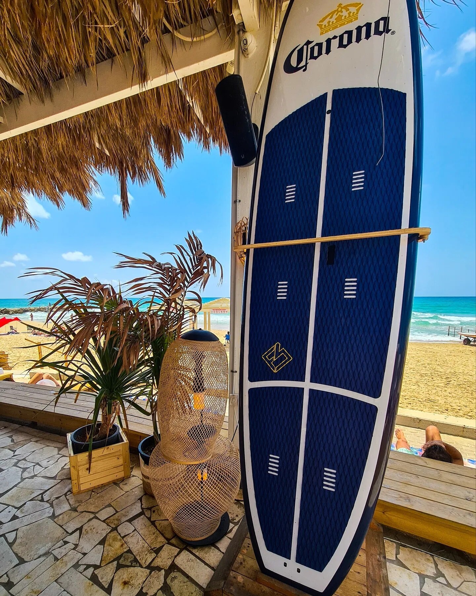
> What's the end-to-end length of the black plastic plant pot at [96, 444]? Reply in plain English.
Best guess, 31 centimetres.
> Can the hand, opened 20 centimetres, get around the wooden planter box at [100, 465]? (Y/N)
N
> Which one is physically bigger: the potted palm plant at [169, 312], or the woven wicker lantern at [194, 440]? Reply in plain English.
In real life, the potted palm plant.
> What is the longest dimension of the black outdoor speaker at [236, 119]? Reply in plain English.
It's 43 centimetres long.
